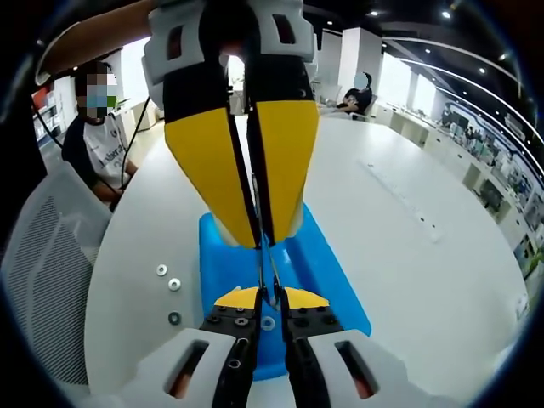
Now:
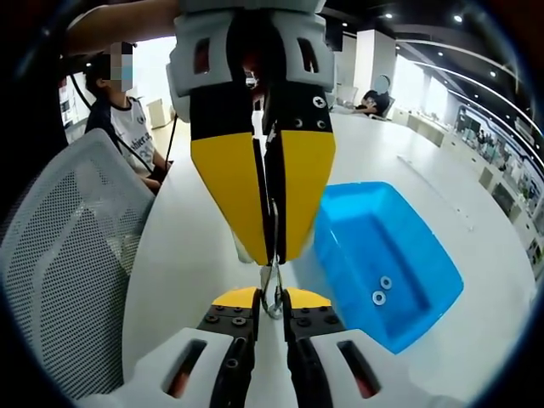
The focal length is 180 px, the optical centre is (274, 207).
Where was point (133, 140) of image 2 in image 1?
[108, 153]
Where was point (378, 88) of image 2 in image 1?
[359, 86]
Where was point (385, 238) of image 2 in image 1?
[297, 262]
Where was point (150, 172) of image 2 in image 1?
[121, 182]
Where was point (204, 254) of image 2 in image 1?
[134, 269]
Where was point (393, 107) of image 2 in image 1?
[376, 104]
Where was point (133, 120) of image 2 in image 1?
[107, 133]
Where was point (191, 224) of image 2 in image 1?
[130, 243]
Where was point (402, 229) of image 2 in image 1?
[312, 256]
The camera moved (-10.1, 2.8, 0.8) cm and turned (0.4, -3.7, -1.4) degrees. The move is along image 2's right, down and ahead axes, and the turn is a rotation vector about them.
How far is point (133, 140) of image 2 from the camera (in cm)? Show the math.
Same point in image 1: (108, 153)
Lens distortion: too large to triangulate
Estimated depth ≈ 55.7 cm
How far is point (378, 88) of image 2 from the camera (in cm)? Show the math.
Same point in image 1: (359, 86)
Lens distortion: too large to triangulate
Estimated depth ≈ 162.4 cm
